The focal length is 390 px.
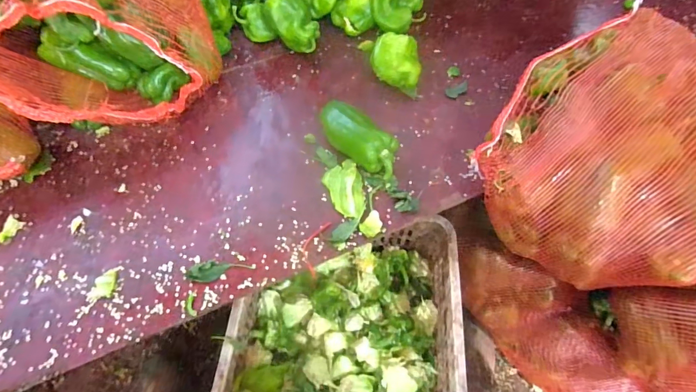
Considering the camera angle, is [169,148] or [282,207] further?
[169,148]

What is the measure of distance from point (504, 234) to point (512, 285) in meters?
0.180

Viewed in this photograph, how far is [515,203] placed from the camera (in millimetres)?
571

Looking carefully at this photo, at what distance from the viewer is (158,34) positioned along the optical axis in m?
0.665

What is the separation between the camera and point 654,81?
57.7 cm

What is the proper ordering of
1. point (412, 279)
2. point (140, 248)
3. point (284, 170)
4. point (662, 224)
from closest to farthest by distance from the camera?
point (662, 224), point (140, 248), point (284, 170), point (412, 279)

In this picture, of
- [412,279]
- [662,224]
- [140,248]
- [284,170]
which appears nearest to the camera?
[662,224]

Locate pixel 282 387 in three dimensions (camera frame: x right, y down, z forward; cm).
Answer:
(-10.3, 30.2, 62.3)

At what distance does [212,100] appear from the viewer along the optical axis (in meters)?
0.755

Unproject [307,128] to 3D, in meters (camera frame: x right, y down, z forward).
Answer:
(-0.075, -0.125, 0.724)

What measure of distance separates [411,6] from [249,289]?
0.676 m

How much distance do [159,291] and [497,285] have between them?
0.582 metres

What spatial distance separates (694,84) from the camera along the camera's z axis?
571 mm

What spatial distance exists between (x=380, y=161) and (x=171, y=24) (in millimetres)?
432

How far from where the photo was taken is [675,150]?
52.8 cm

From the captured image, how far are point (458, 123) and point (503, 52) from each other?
0.240 meters

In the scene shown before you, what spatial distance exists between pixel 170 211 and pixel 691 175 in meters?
0.741

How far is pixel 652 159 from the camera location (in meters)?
0.528

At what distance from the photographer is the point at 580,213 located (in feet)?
1.796

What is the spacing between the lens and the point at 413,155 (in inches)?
27.42

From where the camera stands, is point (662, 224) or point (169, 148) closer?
point (662, 224)

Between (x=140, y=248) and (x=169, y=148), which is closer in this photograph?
(x=140, y=248)

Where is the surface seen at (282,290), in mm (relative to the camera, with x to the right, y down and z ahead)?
(-120, 171, 718)
